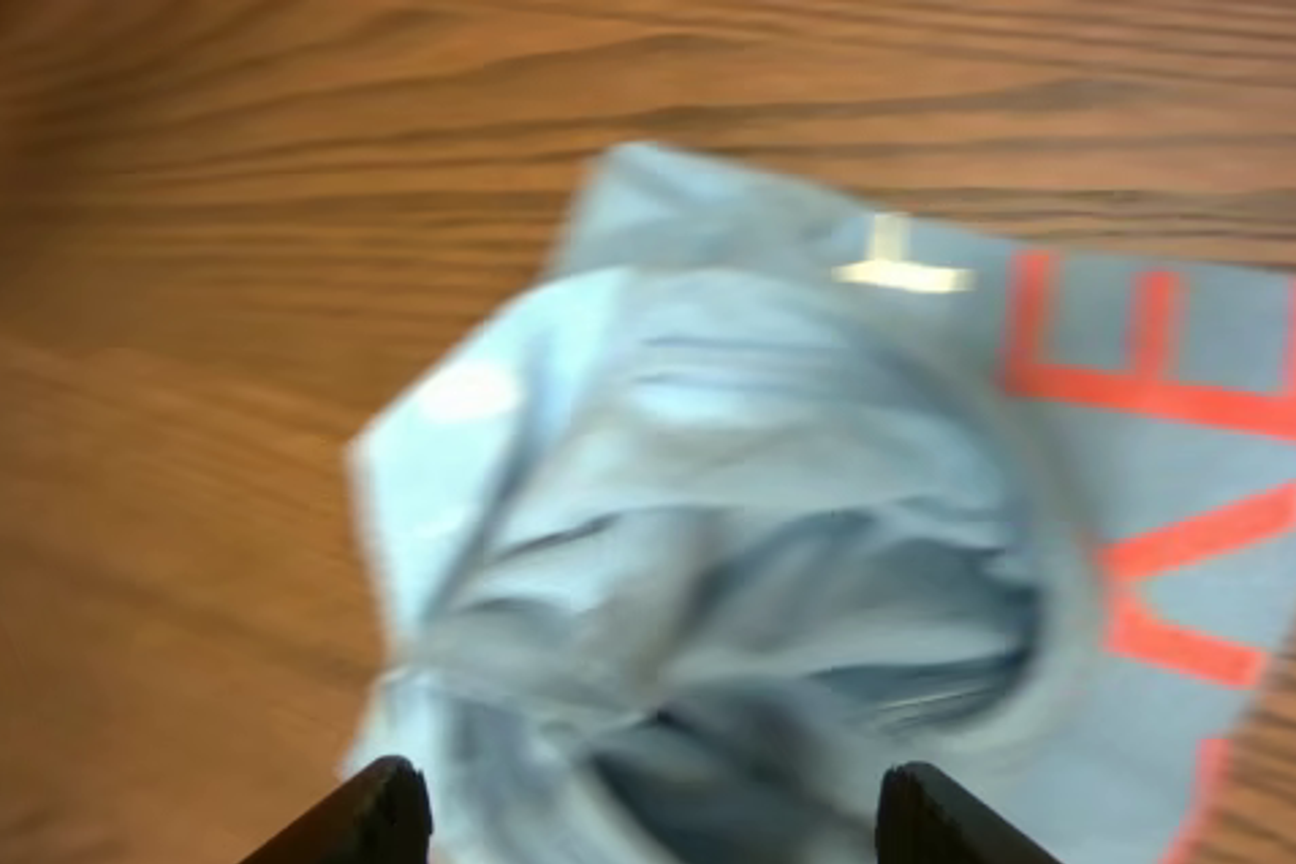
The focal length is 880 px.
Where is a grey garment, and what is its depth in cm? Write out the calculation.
Pixel: (740, 533)
Edges: (361, 505), (1251, 695)
Apparent span = √((1251 - 361)² + (695 - 505)²) = 910 px
Physical span ≈ 22.7 cm
Depth = focal length × physical span / apparent span = 880 × 22.7 / 910 = 22.0 cm
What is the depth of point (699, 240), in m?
0.23
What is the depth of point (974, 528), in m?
0.20
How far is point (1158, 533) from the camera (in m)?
0.19
